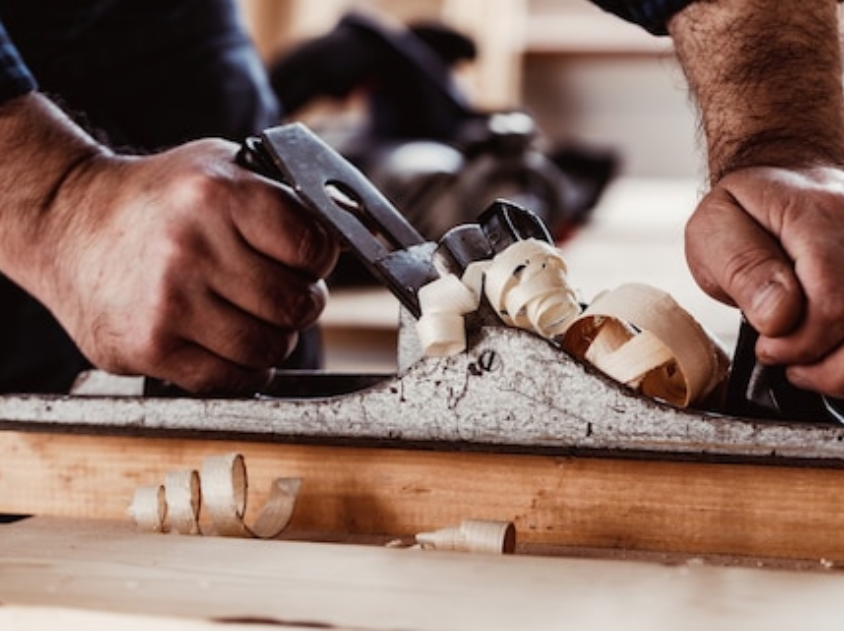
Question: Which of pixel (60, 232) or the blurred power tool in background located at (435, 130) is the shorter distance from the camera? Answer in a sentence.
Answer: I'd say pixel (60, 232).

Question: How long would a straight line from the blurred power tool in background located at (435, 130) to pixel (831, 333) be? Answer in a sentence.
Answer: My estimate is 34.2 inches.

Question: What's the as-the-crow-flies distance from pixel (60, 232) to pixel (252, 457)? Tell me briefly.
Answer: Close to 5.0 inches.

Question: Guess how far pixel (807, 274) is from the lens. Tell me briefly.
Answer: About 28.9 inches from the camera.

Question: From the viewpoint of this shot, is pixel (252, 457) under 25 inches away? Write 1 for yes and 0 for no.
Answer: 0

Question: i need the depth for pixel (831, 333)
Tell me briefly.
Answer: 28.9 inches or so.

